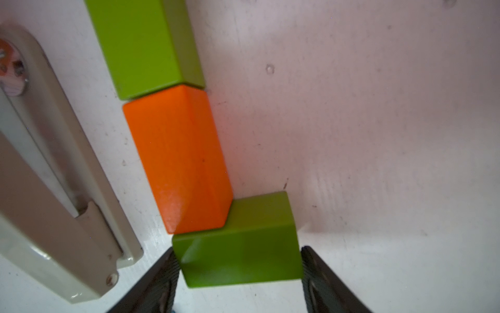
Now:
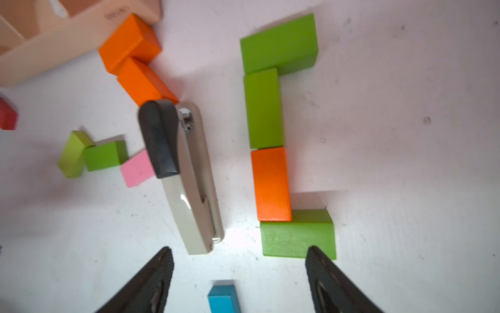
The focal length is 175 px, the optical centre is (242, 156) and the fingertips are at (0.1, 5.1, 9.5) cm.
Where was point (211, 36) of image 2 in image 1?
out of view
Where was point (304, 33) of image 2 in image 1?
out of view
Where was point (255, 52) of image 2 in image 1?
out of view
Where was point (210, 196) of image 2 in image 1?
[98, 198]
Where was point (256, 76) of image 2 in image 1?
out of view
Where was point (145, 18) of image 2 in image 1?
out of view
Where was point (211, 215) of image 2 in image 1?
[108, 226]
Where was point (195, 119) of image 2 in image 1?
[28, 62]
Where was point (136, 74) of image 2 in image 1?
out of view
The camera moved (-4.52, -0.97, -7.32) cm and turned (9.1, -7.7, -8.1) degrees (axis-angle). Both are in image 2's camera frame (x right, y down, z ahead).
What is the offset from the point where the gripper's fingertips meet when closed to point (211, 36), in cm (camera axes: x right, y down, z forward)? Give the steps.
In image 1: out of view, so can't triangulate
Depth ≈ 18.8 cm
Right of the camera ≈ -3.3 cm
Down from the camera ≈ -11.9 cm
Offset = (right, down, depth) - fingertips = (-3.3, -11.9, 18.8) - (0.1, 5.1, 9.5) = (-3.4, -17.0, 9.3) cm
Would the fingertips close on that exact spot? no
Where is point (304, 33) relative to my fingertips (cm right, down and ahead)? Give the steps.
In image 1: out of view, so can't triangulate
Depth ≈ 13.8 cm
Right of the camera ≈ 4.9 cm
Down from the camera ≈ -9.0 cm
Offset = (right, down, depth) - fingertips = (4.9, -9.0, 13.8) - (0.1, 5.1, 9.5) = (4.8, -14.1, 4.3) cm
Would the fingertips close on that exact spot? no
